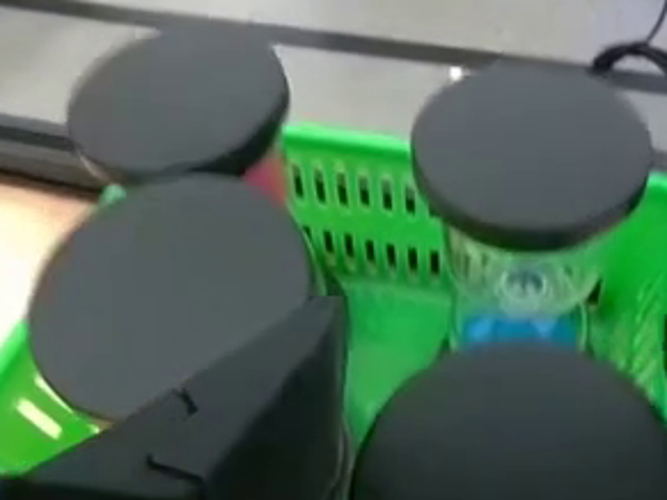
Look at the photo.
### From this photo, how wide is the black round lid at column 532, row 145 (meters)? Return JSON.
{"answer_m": 0.047}

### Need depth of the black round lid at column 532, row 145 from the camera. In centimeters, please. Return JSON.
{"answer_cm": 15.0}

